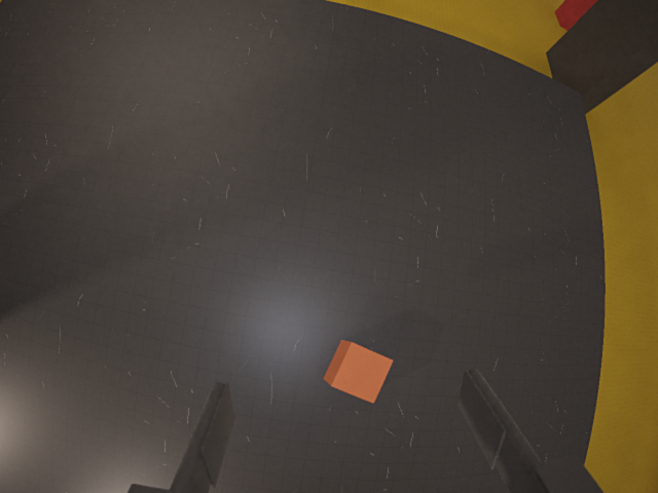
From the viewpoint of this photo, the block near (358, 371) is 8.9 in away.
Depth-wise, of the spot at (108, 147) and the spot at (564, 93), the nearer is the spot at (108, 147).
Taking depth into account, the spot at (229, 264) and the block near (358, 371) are 4.7 in apart.
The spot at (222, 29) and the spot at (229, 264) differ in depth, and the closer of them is the spot at (229, 264).
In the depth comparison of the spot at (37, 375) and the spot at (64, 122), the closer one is the spot at (37, 375).
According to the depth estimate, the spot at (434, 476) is 9.8 in from the camera.
